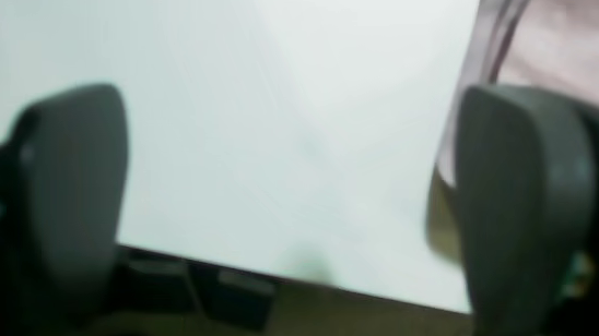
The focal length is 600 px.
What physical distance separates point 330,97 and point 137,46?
6.3 cm

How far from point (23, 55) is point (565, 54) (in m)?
0.171

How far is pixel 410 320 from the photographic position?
96.6 cm

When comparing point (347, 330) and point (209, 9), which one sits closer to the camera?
point (209, 9)

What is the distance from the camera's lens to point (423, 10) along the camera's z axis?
0.609ft

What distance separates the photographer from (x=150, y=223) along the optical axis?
0.192 m

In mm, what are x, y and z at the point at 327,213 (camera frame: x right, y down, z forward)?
(9, 15, 192)

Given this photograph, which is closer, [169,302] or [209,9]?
[209,9]

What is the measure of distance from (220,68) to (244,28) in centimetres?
1.4

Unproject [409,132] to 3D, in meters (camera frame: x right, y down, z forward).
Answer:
(0.035, -0.011, 0.189)

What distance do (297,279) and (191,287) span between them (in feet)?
2.536

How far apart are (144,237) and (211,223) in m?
0.022

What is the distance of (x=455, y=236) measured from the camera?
0.192m

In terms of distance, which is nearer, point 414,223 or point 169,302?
point 414,223

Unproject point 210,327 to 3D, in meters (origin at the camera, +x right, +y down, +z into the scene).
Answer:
(-0.144, 0.260, 0.966)

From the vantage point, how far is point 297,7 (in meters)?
0.185

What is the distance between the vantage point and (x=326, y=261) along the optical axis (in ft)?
0.634

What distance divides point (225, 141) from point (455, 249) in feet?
0.268

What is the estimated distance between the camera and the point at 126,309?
0.946 metres

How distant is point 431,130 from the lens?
0.620ft

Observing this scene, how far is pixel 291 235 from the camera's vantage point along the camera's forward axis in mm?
192
